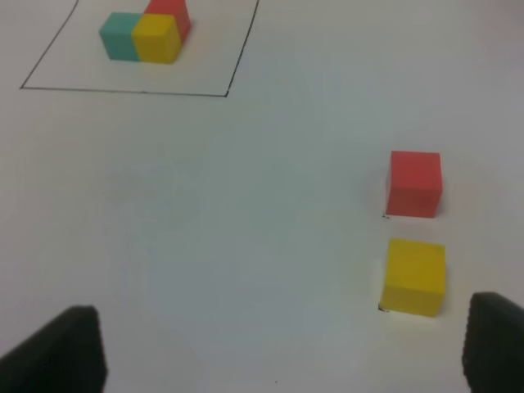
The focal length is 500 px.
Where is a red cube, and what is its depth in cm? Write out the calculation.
Pixel: (414, 183)
Opposite edges: (413, 216), (417, 151)
Apparent span = √((417 - 413)² + (216 - 151)²) = 65 px
True span ≈ 5.5 cm
Depth = focal length × true span / apparent span = 500 × 5.5 / 65 = 42.3 cm
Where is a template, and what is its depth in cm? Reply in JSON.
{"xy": [146, 33], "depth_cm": 57.1}
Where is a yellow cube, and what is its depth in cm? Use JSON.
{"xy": [414, 277], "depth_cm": 35.4}
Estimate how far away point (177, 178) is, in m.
0.48
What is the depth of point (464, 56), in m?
0.56
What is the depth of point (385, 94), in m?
0.54
